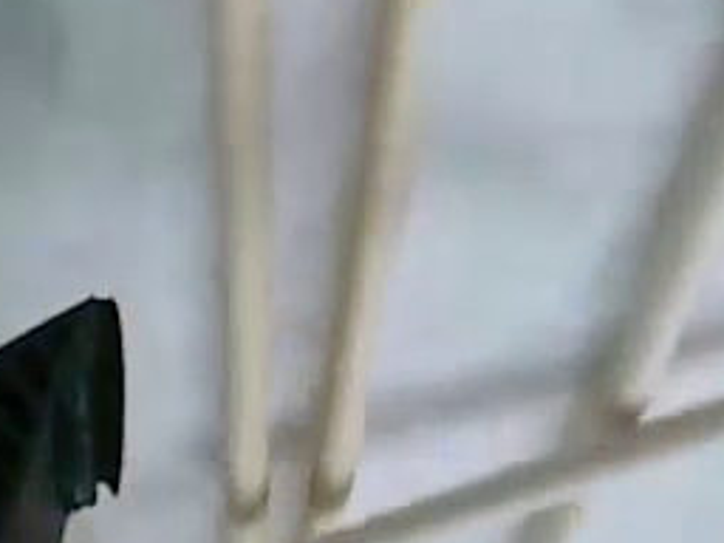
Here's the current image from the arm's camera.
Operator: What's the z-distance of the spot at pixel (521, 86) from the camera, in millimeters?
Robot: That's 151 millimeters.
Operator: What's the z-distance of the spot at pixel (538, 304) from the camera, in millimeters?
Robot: That's 170 millimeters.
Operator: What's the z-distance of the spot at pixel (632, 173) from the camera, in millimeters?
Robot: That's 159 millimeters.
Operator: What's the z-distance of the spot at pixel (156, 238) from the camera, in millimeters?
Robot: That's 159 millimeters.
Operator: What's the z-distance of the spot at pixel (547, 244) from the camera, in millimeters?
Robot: That's 165 millimeters.
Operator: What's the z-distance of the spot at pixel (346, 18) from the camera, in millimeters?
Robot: That's 143 millimeters.
